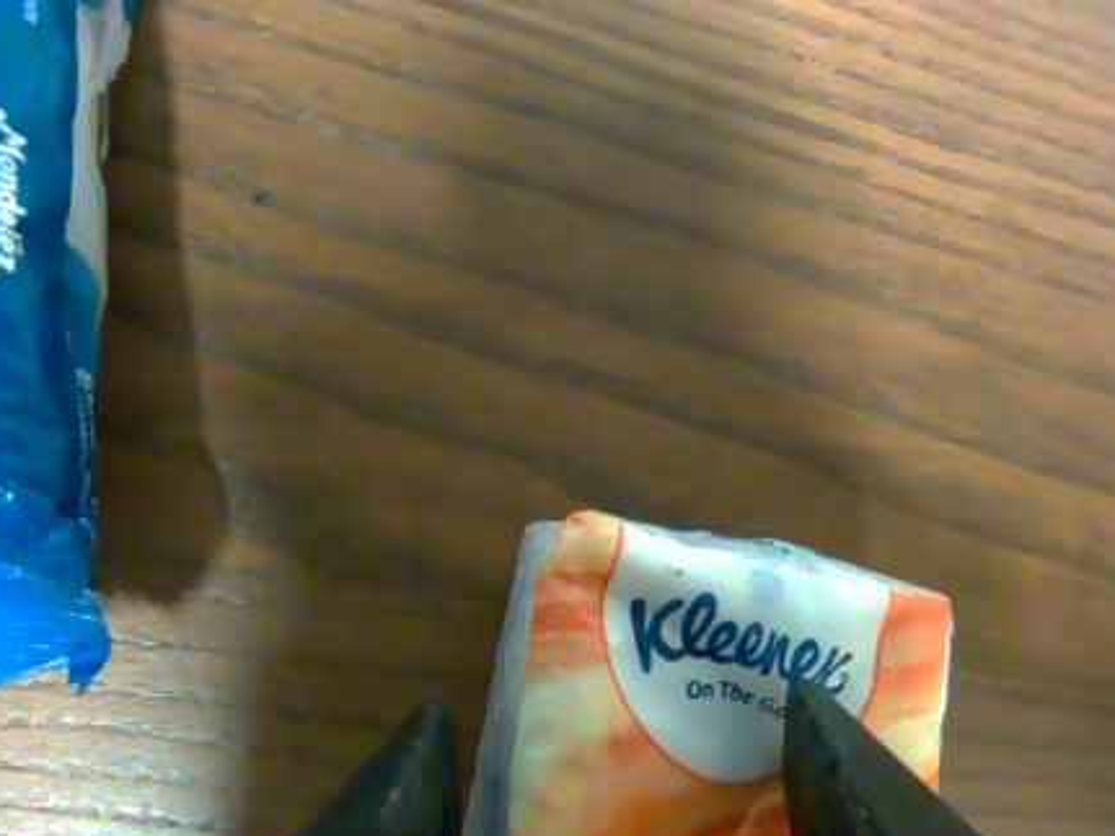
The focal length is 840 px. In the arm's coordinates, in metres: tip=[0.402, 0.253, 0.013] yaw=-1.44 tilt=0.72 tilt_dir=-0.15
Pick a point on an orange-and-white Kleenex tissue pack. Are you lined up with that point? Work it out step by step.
Orange-and-white Kleenex tissue pack: at (725, 674)
Going straight down, the gripper lands at: (598, 770)
Error right in the image ≈ 0.012 m
Error up in the image ≈ 0.010 m
Image right, in the arm's axes = (cos(yaw), sin(yaw)) = (cos(-1.44), sin(-1.44)) = (0.130, -0.991)
Image up, in the arm's axes = (-sin(yaw), cos(yaw)) = (0.991, 0.130)
Move = error right * image right + error up * image up = 0.012 * (0.130, -0.991) + 0.010 * (0.991, 0.130) = (0.011, -0.011) m
Target = tip + move = (0.402, 0.253) + (0.011, -0.011) = (0.413, 0.242) m
Length of the move = sqrt(0.011^2 + (-0.011)^2) = 0.016 m
Lined up (within 0.02 m)? 0.016 < 0.02, so yes
